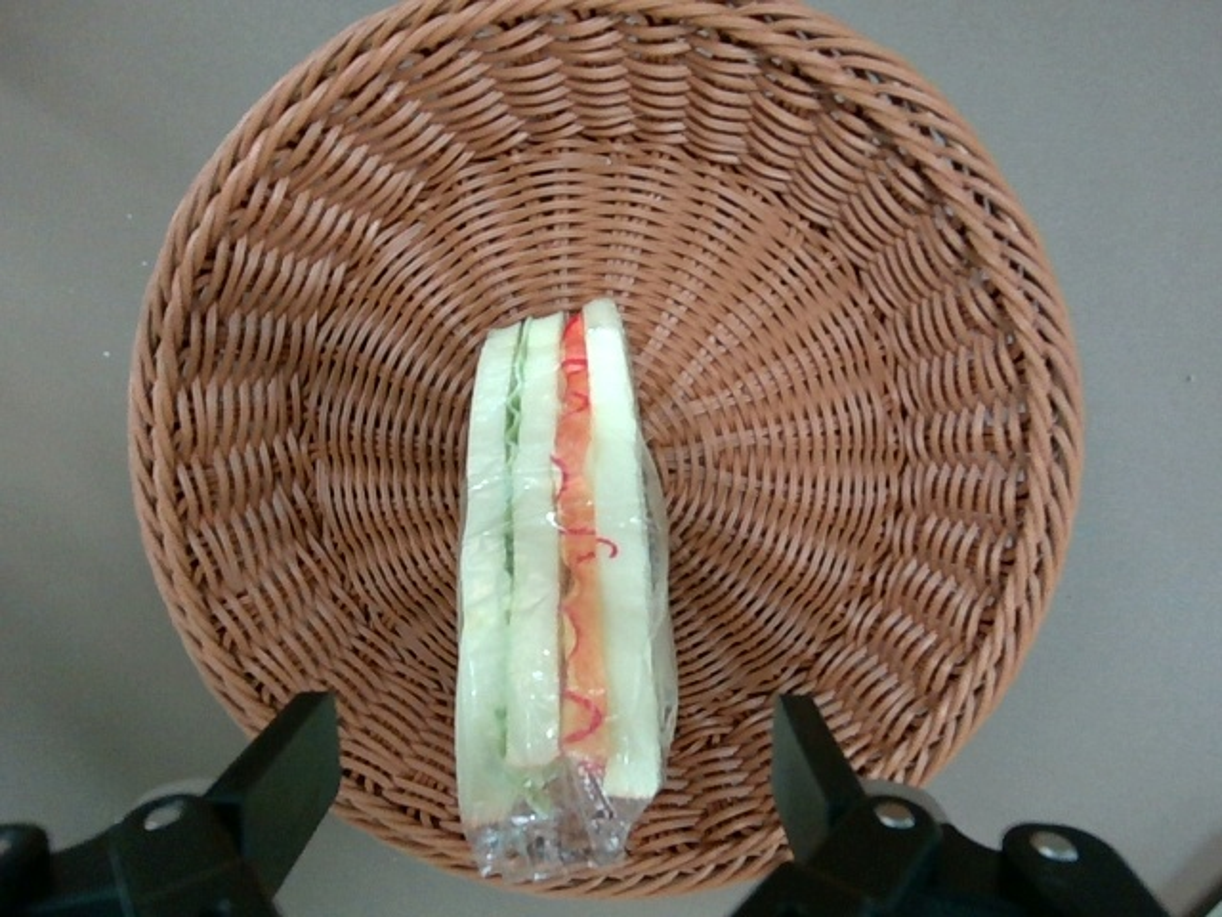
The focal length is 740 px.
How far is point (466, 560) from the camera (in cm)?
19.8
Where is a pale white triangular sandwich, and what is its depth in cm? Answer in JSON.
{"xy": [564, 591], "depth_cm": 18.8}
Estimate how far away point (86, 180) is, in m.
0.271
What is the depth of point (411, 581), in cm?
28.0
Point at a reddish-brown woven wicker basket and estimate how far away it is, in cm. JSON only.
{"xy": [862, 383], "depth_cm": 25.6}
